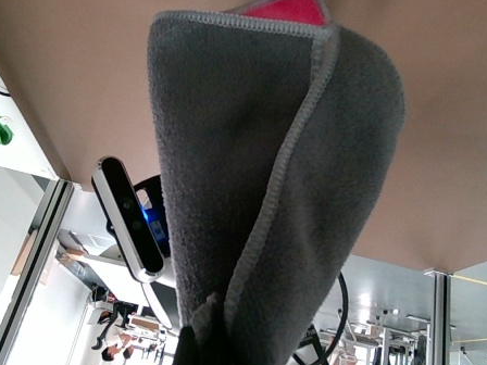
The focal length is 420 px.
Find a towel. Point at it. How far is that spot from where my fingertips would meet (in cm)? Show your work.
Where the fingertips would meet: pixel (205, 352), depth ≈ 16.4 cm
Towel: pixel (277, 104), depth ≈ 18.7 cm
Ahead = object depth − fingertip depth = 18.7 − 16.4 = 2.3 cm
Right of the fingertips ≈ 3.0 cm
Down from the fingertips ≈ -10.2 cm
Distance = √(ahead² + right² + down²) = √(2.3² + 3.0² + (-10.2)²) = 10.9 cm
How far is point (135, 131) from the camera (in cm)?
86.8
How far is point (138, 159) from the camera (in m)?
0.986
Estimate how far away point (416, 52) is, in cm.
52.8
